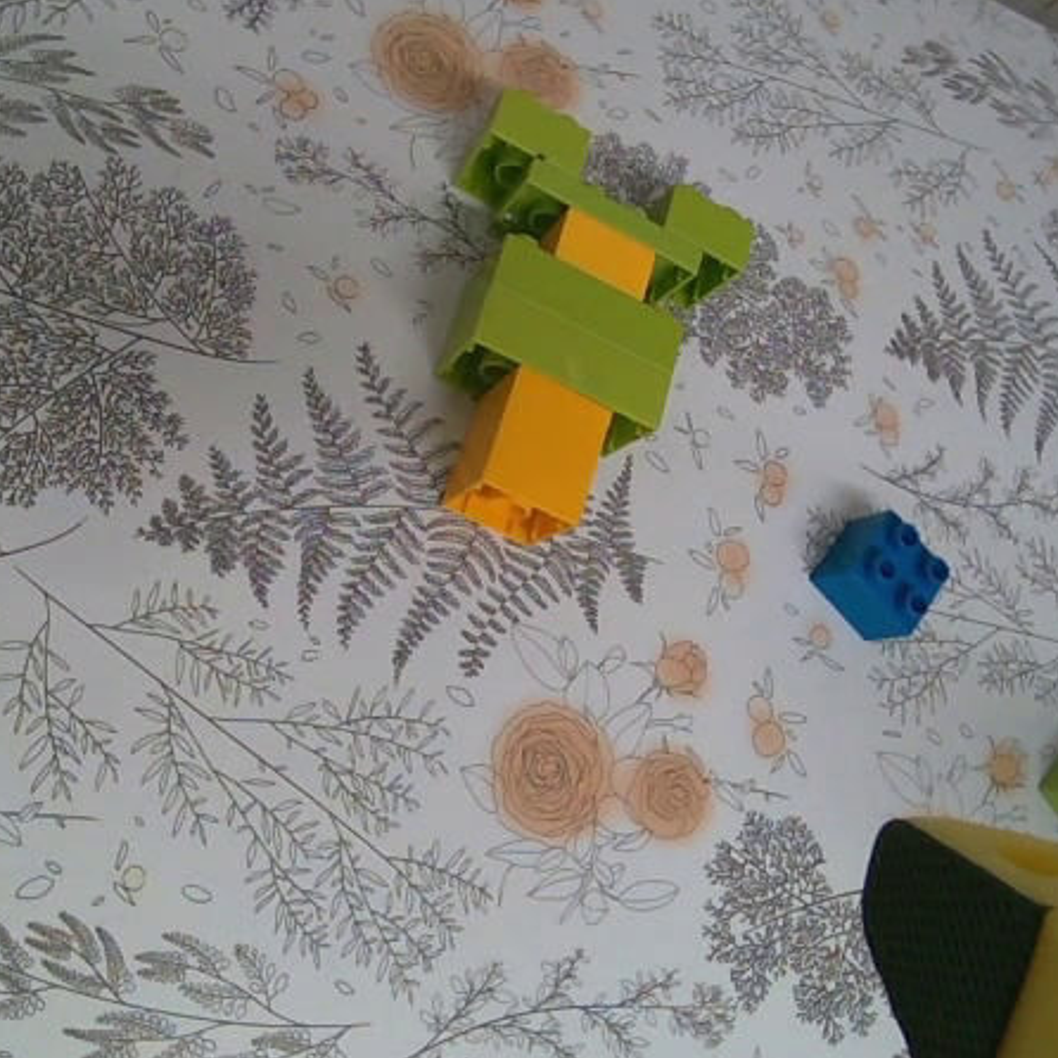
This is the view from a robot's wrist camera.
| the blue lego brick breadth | 3.6 centimeters. |
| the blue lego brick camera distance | 30.8 centimeters. |
